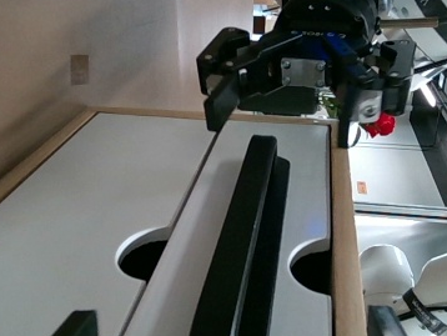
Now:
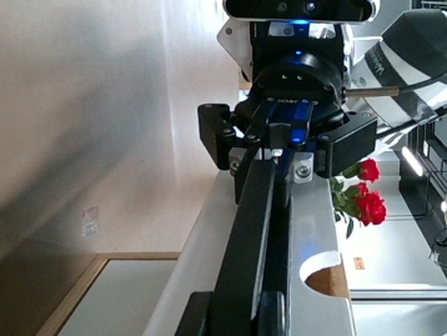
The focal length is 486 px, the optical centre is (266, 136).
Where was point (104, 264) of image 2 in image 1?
[92, 115]
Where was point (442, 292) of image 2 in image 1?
[444, 212]
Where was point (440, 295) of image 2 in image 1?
[441, 214]
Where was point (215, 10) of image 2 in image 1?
out of view
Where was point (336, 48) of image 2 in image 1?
moved
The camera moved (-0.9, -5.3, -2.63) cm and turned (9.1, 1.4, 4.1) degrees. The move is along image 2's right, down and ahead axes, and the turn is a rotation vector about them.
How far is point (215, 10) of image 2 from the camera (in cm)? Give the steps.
In image 1: out of view, so can't triangulate
Depth ≈ 106.8 cm
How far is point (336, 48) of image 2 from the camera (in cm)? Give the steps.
In image 1: it moved, so can't triangulate
Depth ≈ 33.6 cm
